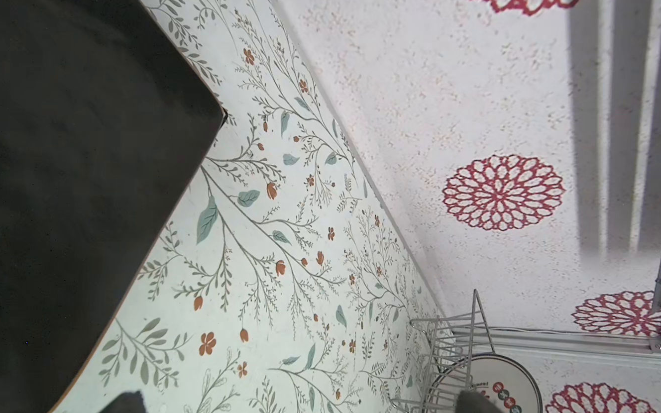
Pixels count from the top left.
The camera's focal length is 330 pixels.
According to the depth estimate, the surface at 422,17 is 41.1 cm from the camera.
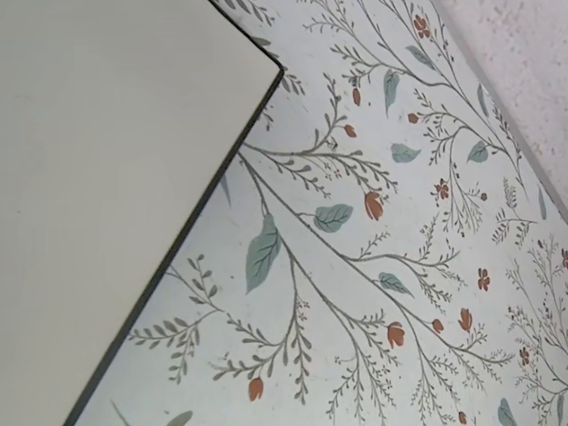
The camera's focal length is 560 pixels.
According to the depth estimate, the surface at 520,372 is 40.0 cm from the camera.
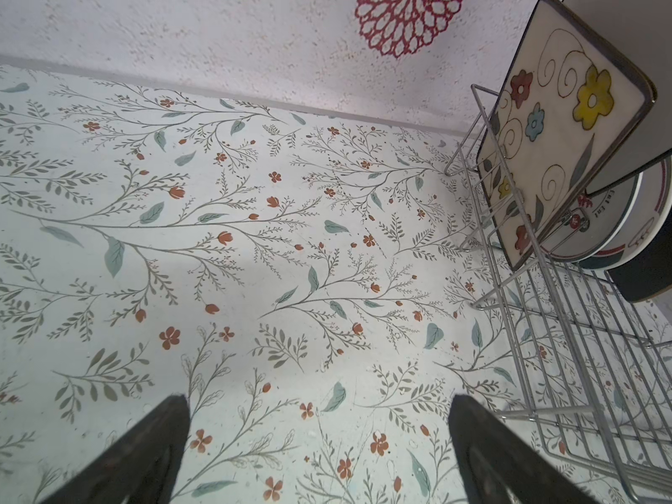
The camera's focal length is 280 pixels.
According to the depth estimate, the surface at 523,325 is 37.1 cm from the camera.
